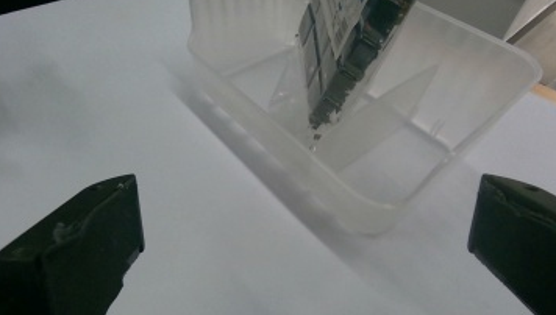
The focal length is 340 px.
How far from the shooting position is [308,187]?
0.824ft

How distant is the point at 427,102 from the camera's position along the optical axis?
28.7cm

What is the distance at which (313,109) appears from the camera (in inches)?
10.09

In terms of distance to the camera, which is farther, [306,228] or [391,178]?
[391,178]

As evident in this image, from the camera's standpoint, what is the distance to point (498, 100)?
0.782 ft

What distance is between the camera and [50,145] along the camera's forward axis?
0.276 metres

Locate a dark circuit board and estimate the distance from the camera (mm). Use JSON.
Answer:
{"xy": [339, 53], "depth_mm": 221}

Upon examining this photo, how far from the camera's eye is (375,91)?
32.3 centimetres

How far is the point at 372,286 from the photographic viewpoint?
0.211 m

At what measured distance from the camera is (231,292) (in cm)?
20.6

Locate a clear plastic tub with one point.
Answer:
(367,206)

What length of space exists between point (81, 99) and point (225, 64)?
0.137m

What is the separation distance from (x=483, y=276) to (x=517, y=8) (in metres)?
1.592

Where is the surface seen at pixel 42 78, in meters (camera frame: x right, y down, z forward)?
(-0.229, -0.077, 0.329)

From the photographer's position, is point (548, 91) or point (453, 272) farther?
point (548, 91)

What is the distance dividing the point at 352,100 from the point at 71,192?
215 mm

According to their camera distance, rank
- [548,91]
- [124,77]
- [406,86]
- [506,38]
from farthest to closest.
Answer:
[506,38]
[548,91]
[124,77]
[406,86]

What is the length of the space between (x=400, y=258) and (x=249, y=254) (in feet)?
0.329

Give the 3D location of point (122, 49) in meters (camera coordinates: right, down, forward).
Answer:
(-0.167, -0.117, 0.367)
